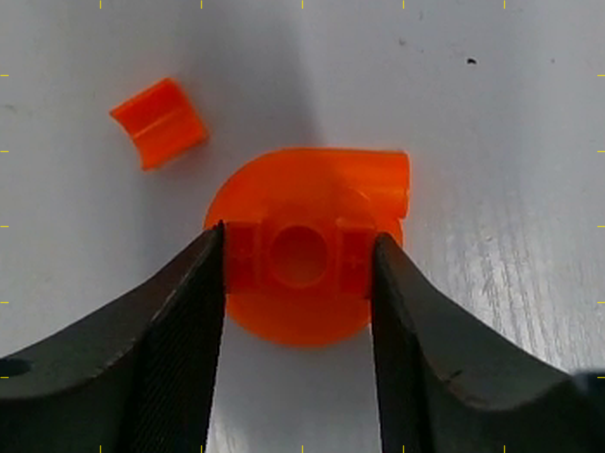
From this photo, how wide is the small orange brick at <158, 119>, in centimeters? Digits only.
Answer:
1.6
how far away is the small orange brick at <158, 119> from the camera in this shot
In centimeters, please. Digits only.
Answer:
15.6
